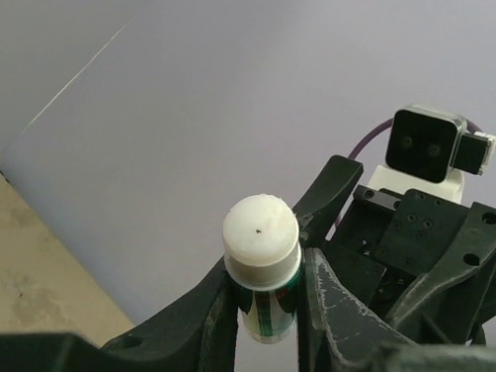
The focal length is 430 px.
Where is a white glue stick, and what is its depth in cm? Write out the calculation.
Position in the image: (262, 257)
Endpoints: (228, 271), (299, 266)
Apparent span = sqrt((299 - 228)**2 + (271 - 266)**2) = 71 px
Physical span ~ 1.7 cm
Depth = focal length * physical span / apparent span = 430 * 1.7 / 71 = 10.3 cm
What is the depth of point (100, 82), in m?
0.787
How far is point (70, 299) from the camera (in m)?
0.698
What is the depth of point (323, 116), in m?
0.746
